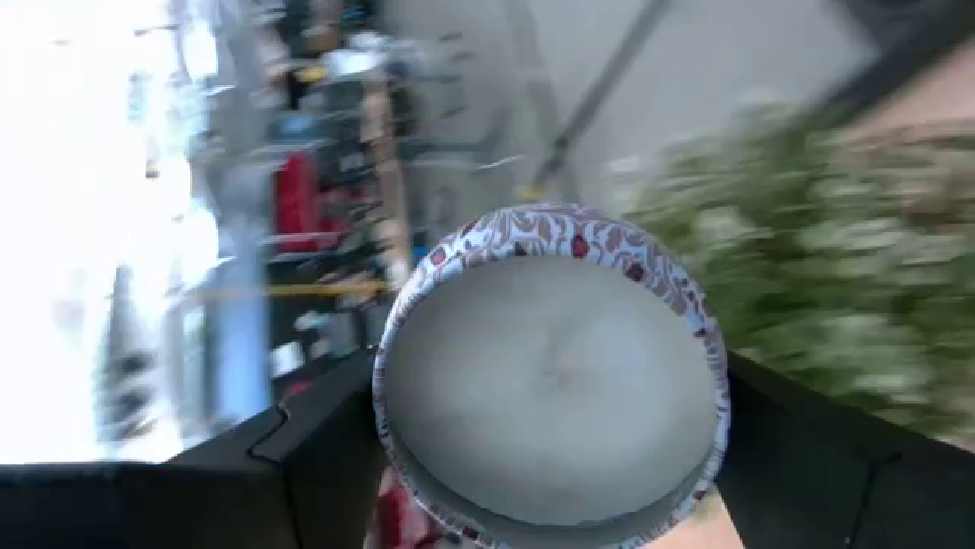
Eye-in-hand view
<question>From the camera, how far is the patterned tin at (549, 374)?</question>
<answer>approximately 9.3 cm</answer>
